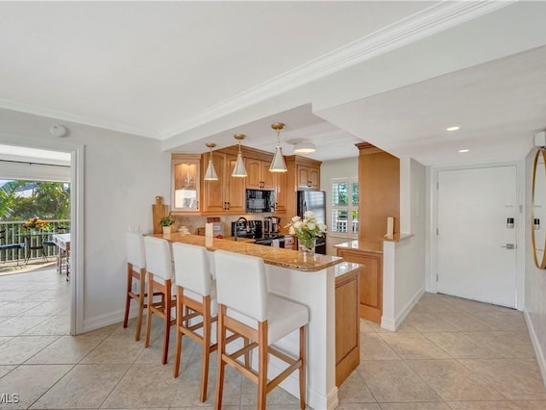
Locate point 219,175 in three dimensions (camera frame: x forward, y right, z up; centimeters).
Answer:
(399, -85, 46)

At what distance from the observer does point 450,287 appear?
14.1 feet

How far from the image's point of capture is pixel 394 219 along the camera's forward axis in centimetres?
387

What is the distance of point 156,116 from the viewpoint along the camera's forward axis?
2866 mm

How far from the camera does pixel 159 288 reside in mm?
2532

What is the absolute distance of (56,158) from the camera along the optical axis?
5.44m

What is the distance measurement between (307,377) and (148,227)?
2692mm

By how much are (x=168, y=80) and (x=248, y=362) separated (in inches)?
94.1

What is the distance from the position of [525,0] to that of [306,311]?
1980mm

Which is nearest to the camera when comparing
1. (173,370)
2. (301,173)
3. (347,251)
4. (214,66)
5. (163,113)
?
(214,66)

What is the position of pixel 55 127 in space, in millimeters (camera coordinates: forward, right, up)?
(2618, -2327, 826)

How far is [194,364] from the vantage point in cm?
233

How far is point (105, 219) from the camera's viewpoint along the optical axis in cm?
303

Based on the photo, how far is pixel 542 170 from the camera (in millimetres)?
2371

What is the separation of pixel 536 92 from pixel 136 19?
2.32 m

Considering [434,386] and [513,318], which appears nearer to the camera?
[434,386]

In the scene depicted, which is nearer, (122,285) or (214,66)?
(214,66)

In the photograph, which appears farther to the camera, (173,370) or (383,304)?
(383,304)

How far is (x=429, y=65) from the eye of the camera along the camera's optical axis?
54.8 inches

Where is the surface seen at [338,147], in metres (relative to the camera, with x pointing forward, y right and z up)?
(4.33, 1.08, 0.95)

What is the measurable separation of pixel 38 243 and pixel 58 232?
47cm

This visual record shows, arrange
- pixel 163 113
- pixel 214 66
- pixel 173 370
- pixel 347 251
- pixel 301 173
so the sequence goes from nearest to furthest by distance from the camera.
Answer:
1. pixel 214 66
2. pixel 173 370
3. pixel 163 113
4. pixel 347 251
5. pixel 301 173

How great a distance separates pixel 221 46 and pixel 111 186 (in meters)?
2.37
